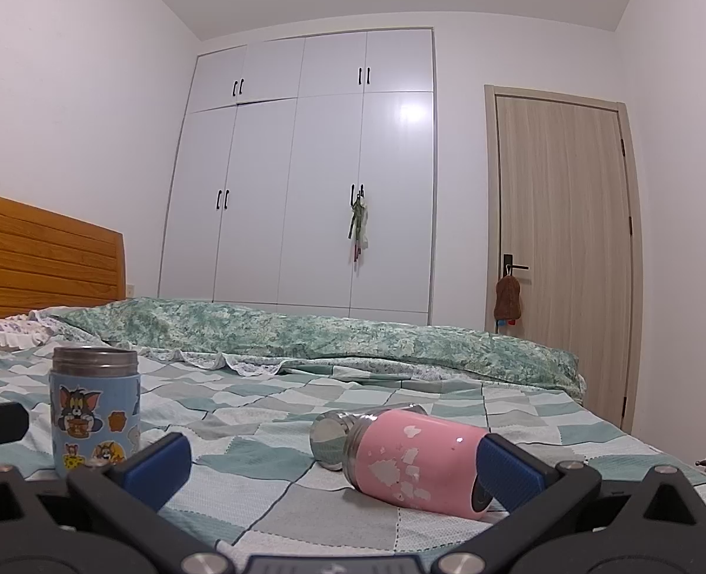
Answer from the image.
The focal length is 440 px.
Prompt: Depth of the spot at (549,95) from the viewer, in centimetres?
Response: 237.3 centimetres

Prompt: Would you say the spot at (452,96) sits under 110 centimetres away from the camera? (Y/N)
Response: N

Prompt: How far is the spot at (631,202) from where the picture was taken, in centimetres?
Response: 220.7 centimetres

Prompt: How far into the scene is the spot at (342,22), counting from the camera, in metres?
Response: 2.717 metres

